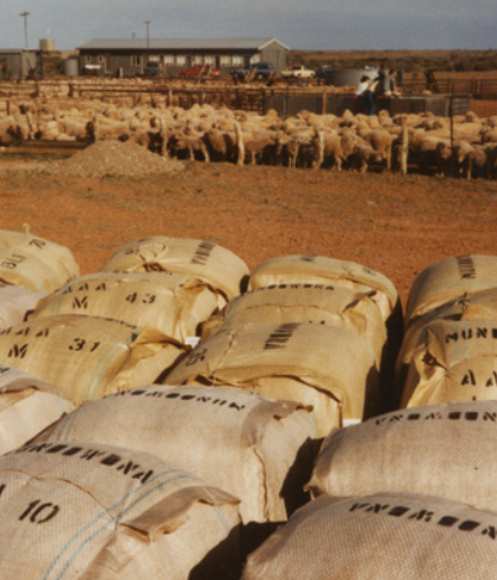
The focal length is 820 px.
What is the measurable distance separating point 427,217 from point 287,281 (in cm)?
779

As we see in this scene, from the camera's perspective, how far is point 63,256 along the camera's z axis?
6693 mm

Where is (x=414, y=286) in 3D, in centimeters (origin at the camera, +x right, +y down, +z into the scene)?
(121, -2, 600)

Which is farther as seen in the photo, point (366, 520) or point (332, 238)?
point (332, 238)

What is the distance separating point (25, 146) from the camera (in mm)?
22633

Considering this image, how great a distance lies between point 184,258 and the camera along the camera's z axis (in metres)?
6.16

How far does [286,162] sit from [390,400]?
15002 millimetres

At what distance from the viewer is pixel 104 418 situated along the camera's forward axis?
3486 millimetres

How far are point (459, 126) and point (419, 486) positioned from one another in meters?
18.7

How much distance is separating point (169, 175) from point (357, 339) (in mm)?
13658

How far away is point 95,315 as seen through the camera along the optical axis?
5.18m

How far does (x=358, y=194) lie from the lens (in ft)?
50.4

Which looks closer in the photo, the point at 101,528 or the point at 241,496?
the point at 101,528

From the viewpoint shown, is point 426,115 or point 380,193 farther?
point 426,115

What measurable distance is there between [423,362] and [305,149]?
15.2 m

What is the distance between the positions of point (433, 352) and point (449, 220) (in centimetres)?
925

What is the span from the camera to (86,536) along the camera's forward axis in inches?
104

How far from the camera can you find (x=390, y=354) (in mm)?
5398

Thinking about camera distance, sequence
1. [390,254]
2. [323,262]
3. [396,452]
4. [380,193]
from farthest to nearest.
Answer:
1. [380,193]
2. [390,254]
3. [323,262]
4. [396,452]

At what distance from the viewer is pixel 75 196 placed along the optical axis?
14.8 metres

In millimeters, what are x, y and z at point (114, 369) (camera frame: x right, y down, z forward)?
(-709, 419, 4309)

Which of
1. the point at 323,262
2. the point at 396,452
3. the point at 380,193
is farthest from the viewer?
the point at 380,193

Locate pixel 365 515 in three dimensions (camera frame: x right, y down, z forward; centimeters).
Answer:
(38, 74, 272)
